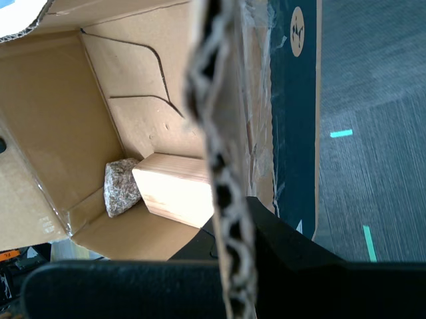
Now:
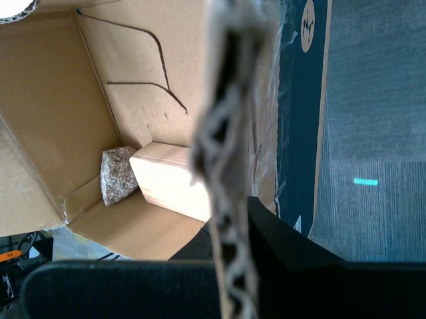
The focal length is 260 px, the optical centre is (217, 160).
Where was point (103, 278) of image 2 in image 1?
on the gripper
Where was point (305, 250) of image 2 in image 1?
on the gripper
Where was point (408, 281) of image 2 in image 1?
on the gripper
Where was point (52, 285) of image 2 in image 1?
on the gripper
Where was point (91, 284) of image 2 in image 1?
on the gripper
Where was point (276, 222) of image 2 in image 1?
on the gripper
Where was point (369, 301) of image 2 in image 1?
on the gripper
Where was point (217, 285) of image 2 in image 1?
on the gripper
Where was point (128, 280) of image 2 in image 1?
on the gripper
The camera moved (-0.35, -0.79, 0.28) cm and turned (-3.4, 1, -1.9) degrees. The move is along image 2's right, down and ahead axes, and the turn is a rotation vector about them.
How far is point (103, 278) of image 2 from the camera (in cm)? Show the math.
In image 1: it moves with the camera, so can't triangulate
Depth by eye: about 3.5 cm
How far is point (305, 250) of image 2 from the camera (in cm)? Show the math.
In image 1: it moves with the camera, so can't triangulate
Depth by eye: about 6.3 cm
